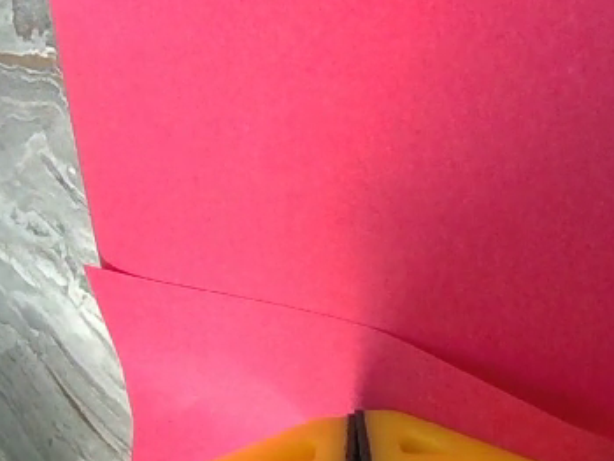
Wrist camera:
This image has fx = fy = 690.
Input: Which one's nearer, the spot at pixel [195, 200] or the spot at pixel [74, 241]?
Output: the spot at pixel [195, 200]
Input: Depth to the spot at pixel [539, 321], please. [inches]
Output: about 2.8 inches
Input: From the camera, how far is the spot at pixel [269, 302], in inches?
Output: about 3.9 inches
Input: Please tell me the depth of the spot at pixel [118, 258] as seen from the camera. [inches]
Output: about 4.7 inches
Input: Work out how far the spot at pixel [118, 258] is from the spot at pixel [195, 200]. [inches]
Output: about 1.1 inches
